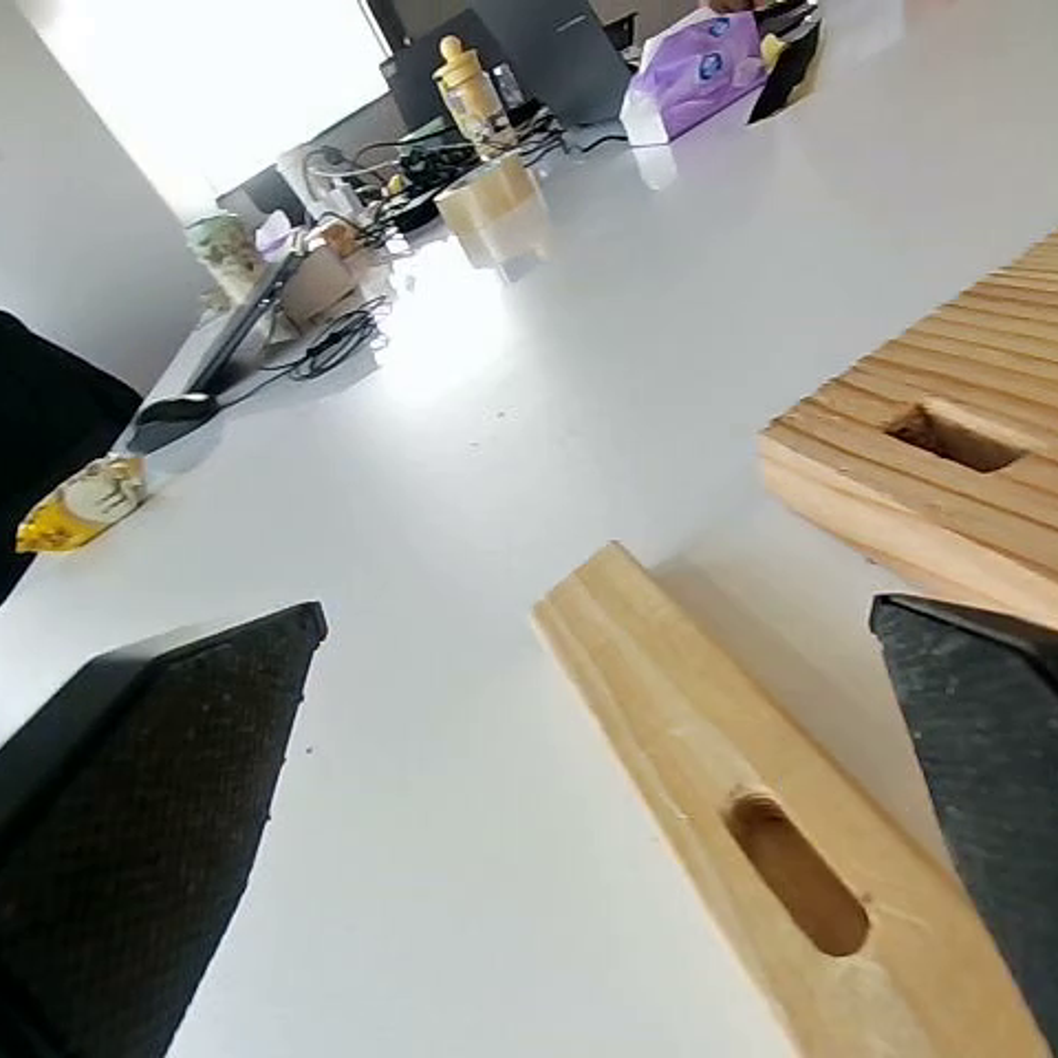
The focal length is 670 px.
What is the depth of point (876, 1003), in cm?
9.9
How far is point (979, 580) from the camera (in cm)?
14.2
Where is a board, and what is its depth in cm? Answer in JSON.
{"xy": [865, 946], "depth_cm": 10.4}
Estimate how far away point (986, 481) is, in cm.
14.9
